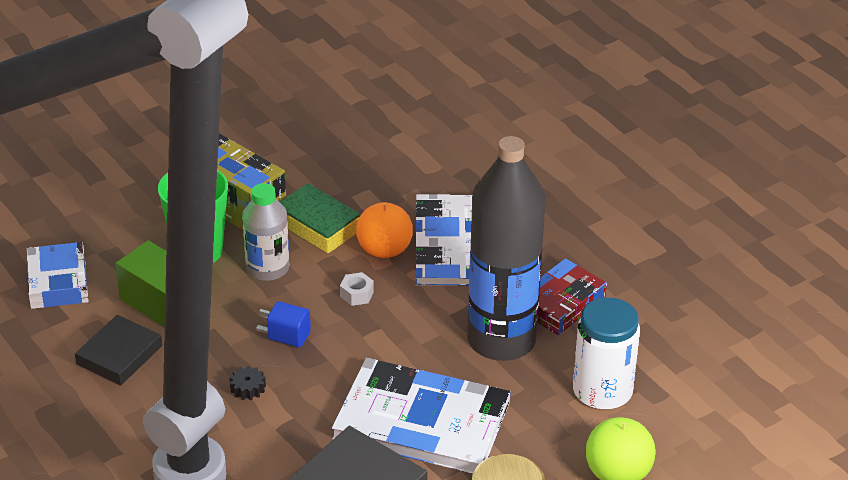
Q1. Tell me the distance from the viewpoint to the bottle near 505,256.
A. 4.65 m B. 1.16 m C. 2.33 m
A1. C. 2.33 m

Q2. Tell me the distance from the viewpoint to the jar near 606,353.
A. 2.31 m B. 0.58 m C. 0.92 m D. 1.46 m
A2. A. 2.31 m

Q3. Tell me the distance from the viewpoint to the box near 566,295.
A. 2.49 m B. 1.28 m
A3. A. 2.49 m

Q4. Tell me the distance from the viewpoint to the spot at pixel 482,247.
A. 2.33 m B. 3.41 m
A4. A. 2.33 m

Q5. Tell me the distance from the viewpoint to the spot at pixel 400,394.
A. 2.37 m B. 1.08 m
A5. A. 2.37 m

